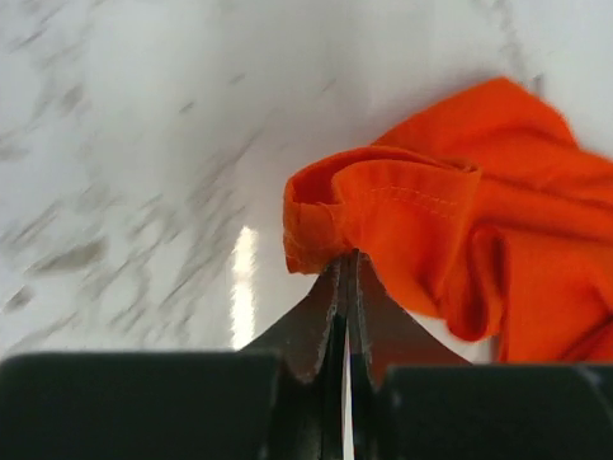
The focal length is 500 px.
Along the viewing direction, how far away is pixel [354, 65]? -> 21.9 cm
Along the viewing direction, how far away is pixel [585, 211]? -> 26.1 cm
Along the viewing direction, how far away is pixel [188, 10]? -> 19.2 cm
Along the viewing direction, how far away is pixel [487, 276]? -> 24.2 cm
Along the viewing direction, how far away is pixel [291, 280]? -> 22.4 cm
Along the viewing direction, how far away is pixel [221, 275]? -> 21.3 cm
